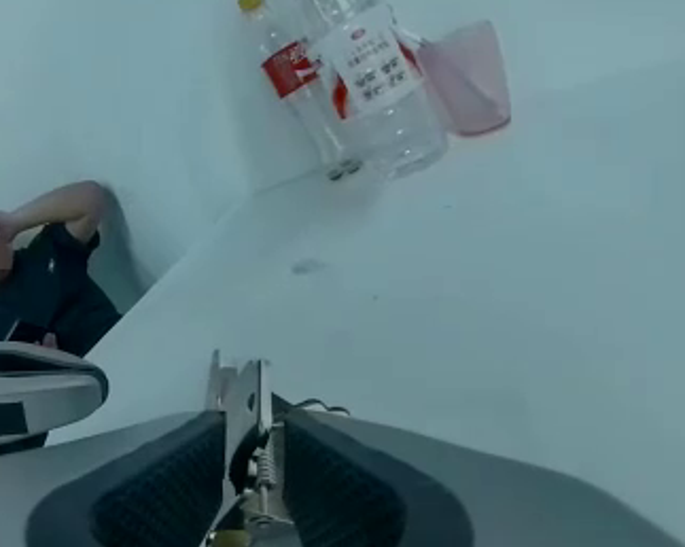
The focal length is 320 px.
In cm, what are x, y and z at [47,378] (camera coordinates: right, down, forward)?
(-14.6, 5.9, 11.6)

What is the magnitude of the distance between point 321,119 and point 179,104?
255mm

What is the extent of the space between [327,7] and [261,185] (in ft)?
0.925

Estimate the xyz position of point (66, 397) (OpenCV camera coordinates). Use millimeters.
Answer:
(-138, 69, 121)

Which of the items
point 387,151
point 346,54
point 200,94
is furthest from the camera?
point 200,94

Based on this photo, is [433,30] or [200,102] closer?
[433,30]

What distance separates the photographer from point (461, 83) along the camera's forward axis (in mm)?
295

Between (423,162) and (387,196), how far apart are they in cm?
5.0

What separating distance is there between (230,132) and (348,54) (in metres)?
0.276

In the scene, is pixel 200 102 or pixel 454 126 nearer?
pixel 454 126

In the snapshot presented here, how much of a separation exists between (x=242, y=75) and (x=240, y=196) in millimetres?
202

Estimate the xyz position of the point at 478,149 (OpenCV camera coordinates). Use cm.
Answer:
(13.5, -11.6, 30.0)

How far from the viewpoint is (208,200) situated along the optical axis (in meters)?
0.535

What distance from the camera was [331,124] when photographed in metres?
0.368

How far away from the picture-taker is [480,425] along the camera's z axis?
0.135 metres

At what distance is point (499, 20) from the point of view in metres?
0.298

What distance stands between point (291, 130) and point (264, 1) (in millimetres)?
179

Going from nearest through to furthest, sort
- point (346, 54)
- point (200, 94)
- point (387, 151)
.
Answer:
point (346, 54), point (387, 151), point (200, 94)

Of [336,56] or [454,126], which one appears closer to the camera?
[336,56]

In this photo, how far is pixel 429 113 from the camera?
0.945 feet

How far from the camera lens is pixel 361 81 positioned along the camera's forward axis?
0.255m

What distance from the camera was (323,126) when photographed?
14.52 inches

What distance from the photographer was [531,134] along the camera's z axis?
10.99 inches
